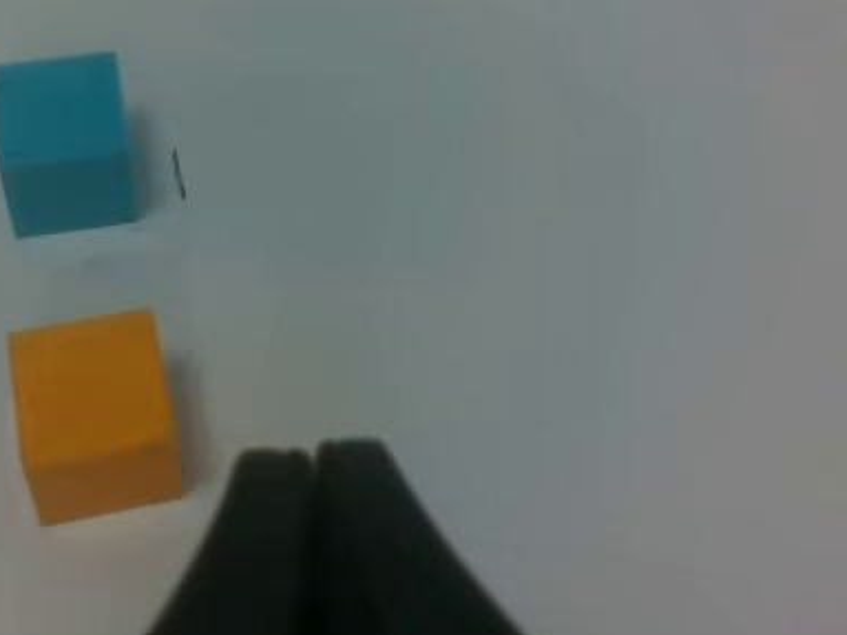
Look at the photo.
**Should the end effector go left or right so it's aligned with the orange cube at (98, 432)?**
Left.

**how far in front of the tool tip is the blue cube at (58, 107), along the approach
Use inches. Roughly is fine. Write numbers in words.**
Eleven inches.

**Figure out whether the blue cube at (58, 107) lies left or right of the hand.**
Left.

**Advance the TCP 4.1 inches along its approach direction: would it remain short of the orange cube at (98, 432)? Answer yes or no.**
Yes.

